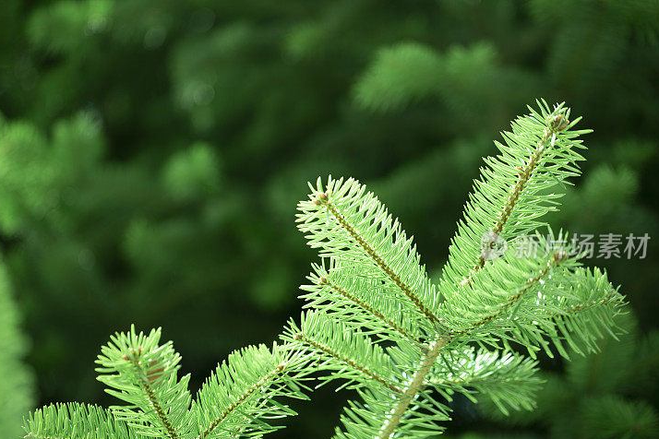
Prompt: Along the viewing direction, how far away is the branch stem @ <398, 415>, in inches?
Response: Close to 13.6 inches.

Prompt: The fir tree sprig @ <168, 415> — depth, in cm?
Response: I'd estimate 32.5 centimeters.

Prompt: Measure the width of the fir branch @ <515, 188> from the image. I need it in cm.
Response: It's about 3.5 centimeters across.

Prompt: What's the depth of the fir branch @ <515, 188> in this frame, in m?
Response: Close to 0.329 meters.

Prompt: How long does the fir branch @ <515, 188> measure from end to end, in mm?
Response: Looks like 99 millimeters.

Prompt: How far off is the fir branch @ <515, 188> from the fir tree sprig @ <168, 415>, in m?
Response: It comes to 0.182 meters.

